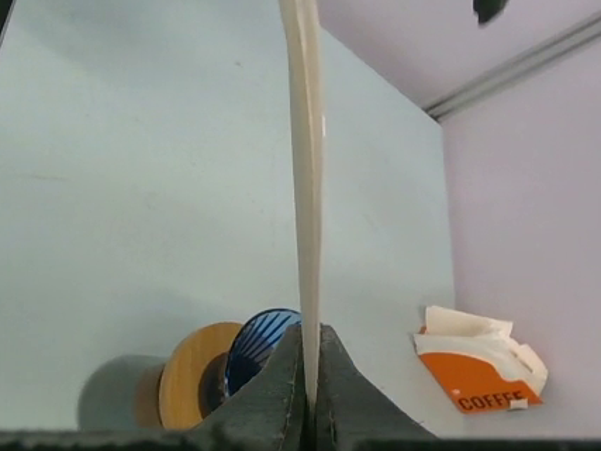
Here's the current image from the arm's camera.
[request] What's the depth to the point at <118, 42>? Use cm. Reply in plain English.
[reply] That's 56.8 centimeters.
[request] What's the range from the camera to the point at <508, 23>? Use cm. Reply in plain English.
[reply] Approximately 90.3 centimeters.
[request] how far away is the point at <508, 23> from the point at <159, 48>
Use cm. Reply in plain English.
[reply] I get 58.6 centimeters.
[request] Tell me how far into the scene the point at <498, 395> sits, measured from the camera. Use cm. Reply in plain English.
[reply] Somewhere near 73.8 centimeters.
[request] Estimate the real-world distance between the point at <513, 155> and the point at <566, 250>. Use cm. Reply in plain English.
[reply] ~20.3 centimeters
[request] What's the distance from my viewpoint to the point at <159, 48>? Use cm. Reply in plain English.
[reply] Its depth is about 60.5 centimeters.
[request] Guess how far the point at <566, 250> is from the lens. Use cm. Reply in plain English.
[reply] 79.5 centimeters.
[request] What's the depth of the point at <520, 82> in this frame? Use cm. Reply in plain English.
[reply] 96.8 centimeters.
